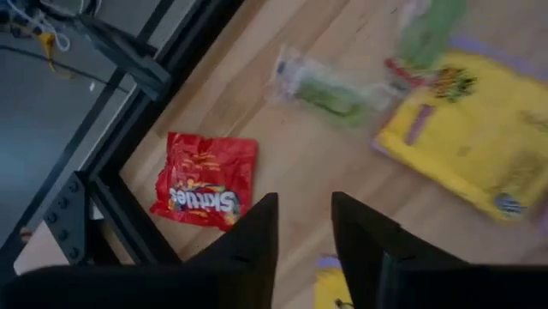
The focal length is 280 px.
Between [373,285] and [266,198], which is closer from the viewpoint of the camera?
[373,285]

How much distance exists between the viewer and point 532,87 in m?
0.14

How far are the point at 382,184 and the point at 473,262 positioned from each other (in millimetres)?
62

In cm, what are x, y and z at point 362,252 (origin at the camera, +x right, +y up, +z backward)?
(2.3, -2.6, -7.4)

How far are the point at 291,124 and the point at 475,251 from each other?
0.423ft

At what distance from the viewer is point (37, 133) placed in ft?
5.37

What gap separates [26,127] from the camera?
5.491ft

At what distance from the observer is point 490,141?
0.14m

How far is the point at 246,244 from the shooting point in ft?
0.22

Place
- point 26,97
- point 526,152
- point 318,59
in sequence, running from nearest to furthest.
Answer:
point 526,152 < point 318,59 < point 26,97

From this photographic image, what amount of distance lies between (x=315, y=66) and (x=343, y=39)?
0.02m

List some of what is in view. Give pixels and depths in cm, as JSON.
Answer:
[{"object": "red packet", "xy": [205, 179], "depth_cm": 20.2}]

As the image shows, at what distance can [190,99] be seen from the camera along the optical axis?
220 millimetres

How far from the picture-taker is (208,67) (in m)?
0.21

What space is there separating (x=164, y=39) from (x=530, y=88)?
0.23 metres

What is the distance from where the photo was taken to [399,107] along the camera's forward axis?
162mm

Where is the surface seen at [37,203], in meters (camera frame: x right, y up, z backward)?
(-1.427, -0.279, -1.641)

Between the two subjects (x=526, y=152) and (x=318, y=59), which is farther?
(x=318, y=59)
